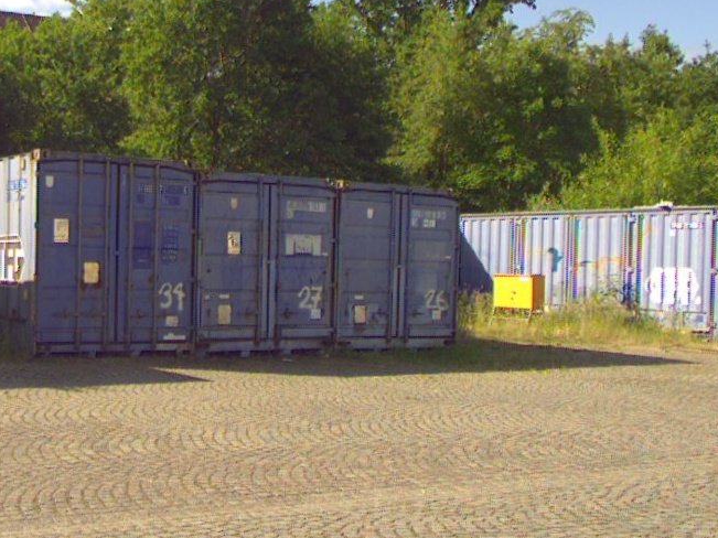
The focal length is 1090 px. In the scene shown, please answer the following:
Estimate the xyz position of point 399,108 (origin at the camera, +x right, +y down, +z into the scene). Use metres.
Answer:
(1.72, -7.32, 53.65)

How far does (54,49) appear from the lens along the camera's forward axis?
3753 cm

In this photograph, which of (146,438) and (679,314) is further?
(679,314)

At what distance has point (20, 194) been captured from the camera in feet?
45.4

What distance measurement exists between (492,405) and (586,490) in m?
4.07

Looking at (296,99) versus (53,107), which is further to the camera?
(296,99)

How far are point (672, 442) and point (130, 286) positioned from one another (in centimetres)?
742

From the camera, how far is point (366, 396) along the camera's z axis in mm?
11665

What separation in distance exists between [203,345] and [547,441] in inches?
292

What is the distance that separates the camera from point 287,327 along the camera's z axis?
1652cm

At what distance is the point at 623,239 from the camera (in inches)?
983

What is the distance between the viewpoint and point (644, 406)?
41.3 feet

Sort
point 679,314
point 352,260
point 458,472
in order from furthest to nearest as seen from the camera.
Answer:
point 679,314, point 352,260, point 458,472

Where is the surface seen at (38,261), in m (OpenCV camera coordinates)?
(-4.19, -0.10, 13.85)

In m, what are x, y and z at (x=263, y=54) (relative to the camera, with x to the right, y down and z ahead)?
(-3.63, -7.71, 41.02)

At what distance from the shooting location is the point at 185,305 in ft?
50.3

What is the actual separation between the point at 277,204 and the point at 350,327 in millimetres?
2322

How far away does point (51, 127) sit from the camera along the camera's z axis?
34511mm

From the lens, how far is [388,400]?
11573 millimetres

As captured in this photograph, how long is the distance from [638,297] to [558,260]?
2.17 metres

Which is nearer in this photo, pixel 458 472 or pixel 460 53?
pixel 458 472

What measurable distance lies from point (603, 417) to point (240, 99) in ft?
113

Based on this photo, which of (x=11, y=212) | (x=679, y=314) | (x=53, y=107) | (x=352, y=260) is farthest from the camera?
(x=53, y=107)
